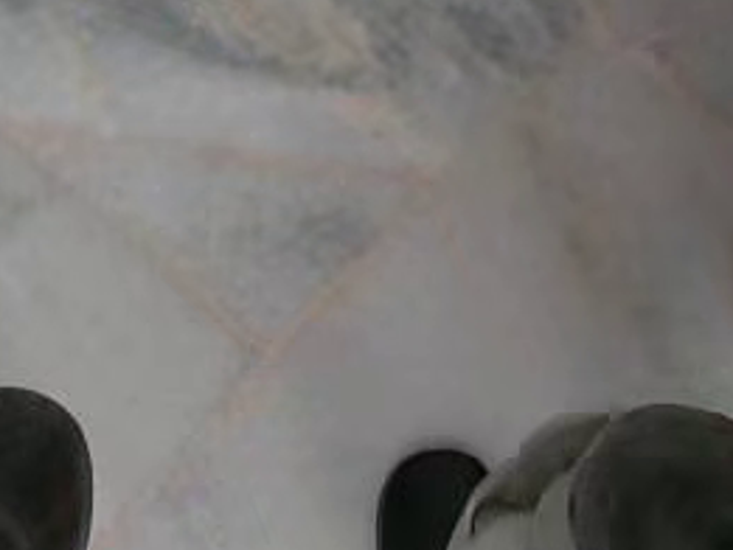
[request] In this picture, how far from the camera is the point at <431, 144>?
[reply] approx. 64.3 cm
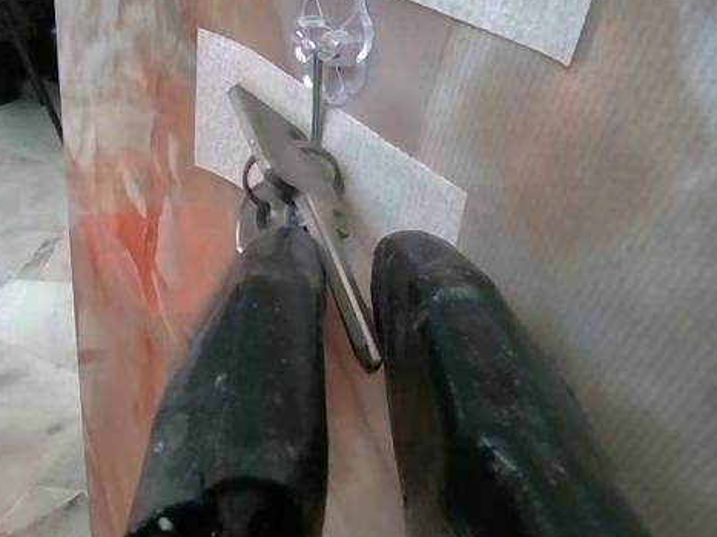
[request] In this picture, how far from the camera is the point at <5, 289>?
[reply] approx. 116.2 cm
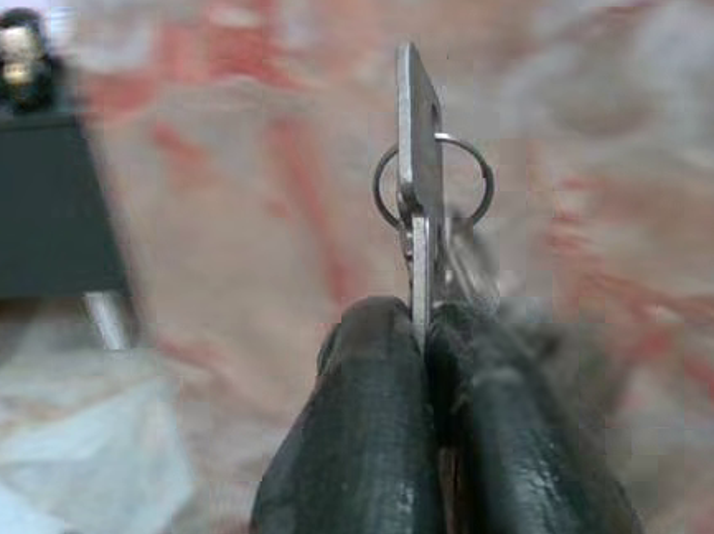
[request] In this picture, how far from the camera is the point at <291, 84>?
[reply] approx. 38.9 cm
